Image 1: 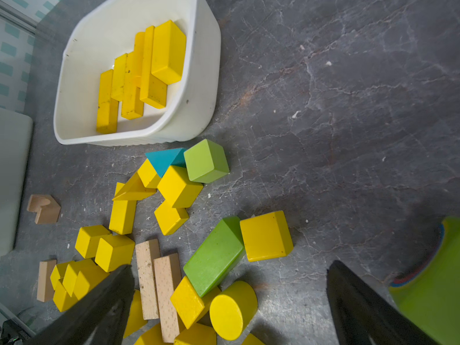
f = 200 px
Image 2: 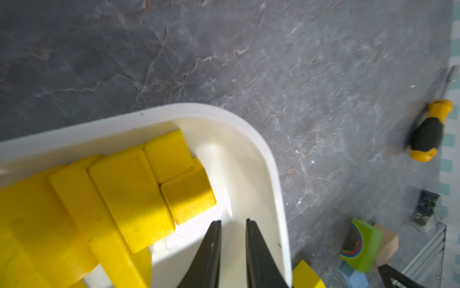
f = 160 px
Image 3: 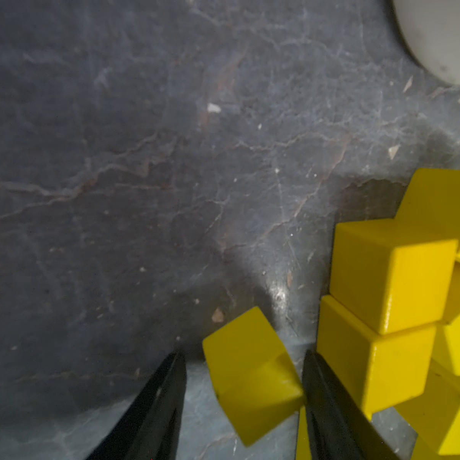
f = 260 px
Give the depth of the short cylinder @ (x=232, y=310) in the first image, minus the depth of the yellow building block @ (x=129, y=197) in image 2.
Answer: 0.055 m
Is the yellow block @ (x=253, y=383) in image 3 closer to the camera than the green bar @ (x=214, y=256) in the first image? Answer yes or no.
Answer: Yes
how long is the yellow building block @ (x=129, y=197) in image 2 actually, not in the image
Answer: 0.059 m
